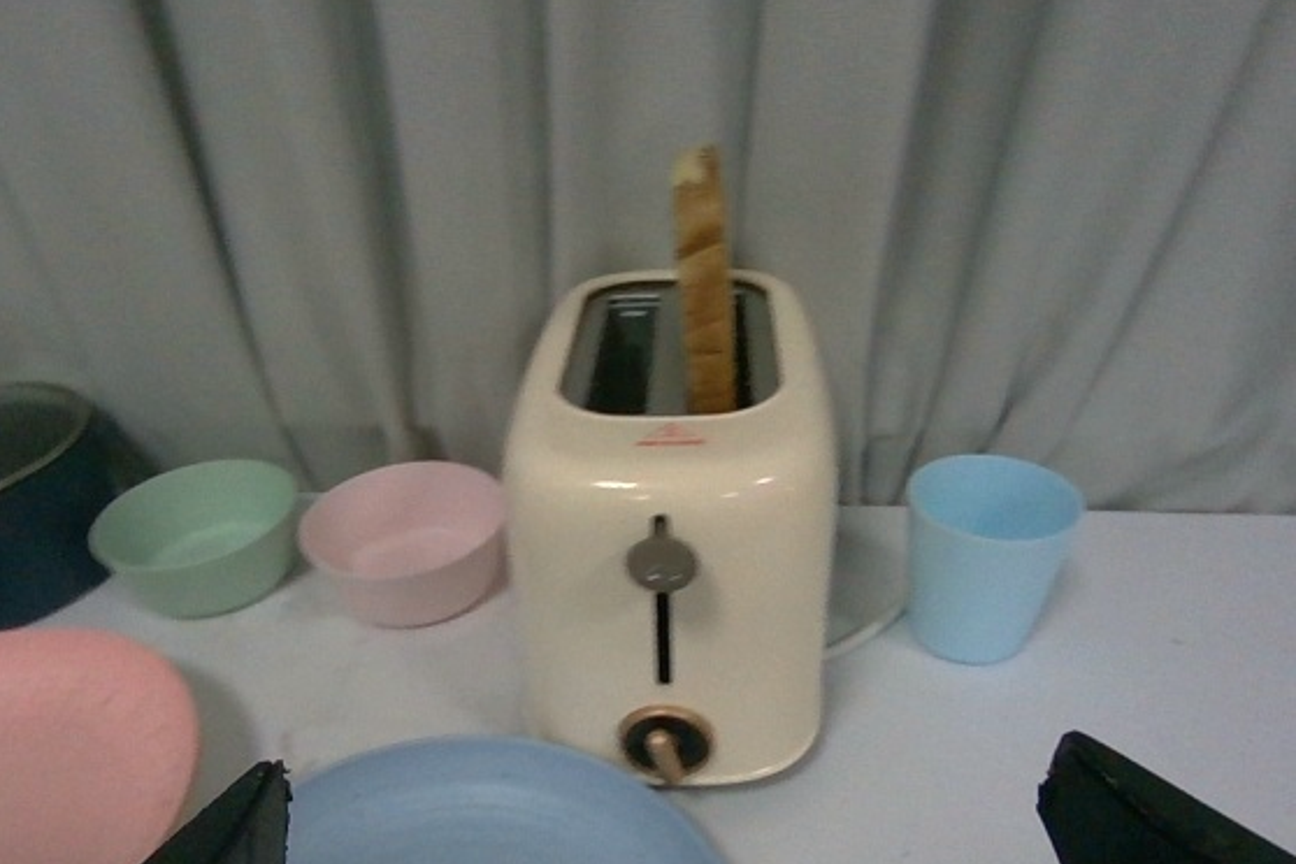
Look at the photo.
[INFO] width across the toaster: 12.1 cm
